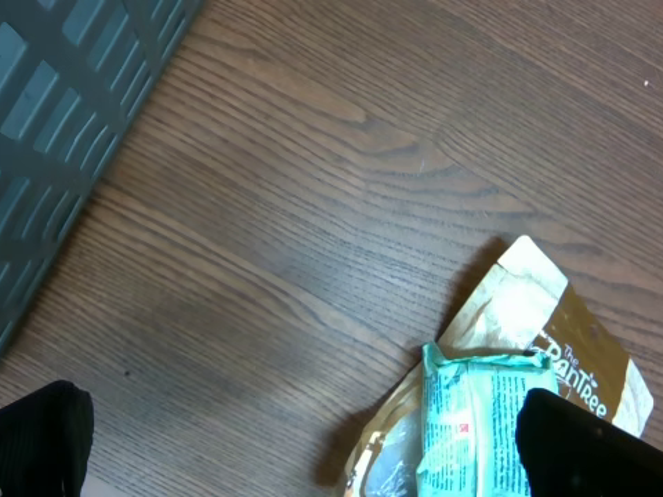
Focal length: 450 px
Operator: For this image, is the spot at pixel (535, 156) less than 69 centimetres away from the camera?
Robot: yes
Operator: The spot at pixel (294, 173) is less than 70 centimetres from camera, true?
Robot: yes
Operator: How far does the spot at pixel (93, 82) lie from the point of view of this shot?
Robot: 18.2 centimetres
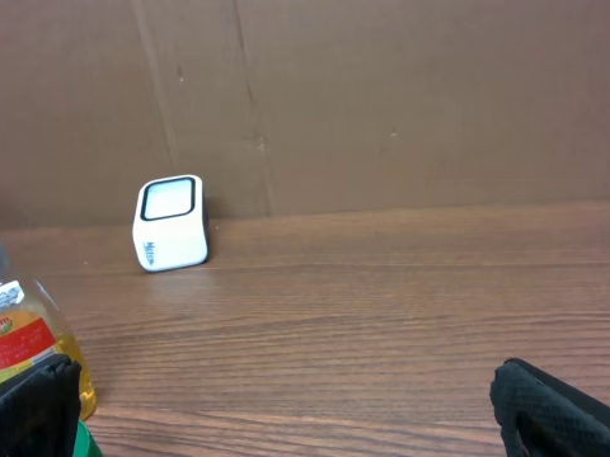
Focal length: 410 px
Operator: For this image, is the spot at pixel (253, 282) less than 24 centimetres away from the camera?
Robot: no
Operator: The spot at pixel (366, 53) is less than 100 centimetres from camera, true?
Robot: yes
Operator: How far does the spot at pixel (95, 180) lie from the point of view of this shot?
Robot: 69.2 centimetres
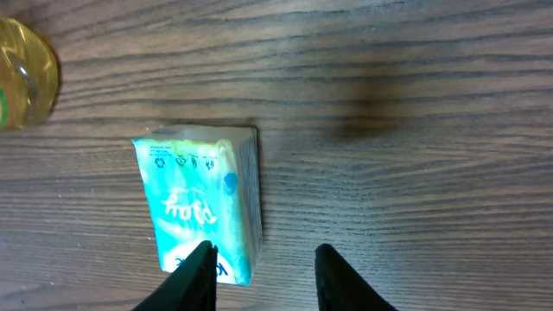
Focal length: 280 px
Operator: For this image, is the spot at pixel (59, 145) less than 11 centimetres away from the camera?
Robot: no
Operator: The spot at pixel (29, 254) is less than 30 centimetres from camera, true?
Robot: yes
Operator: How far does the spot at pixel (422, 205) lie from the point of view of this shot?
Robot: 13.0 centimetres
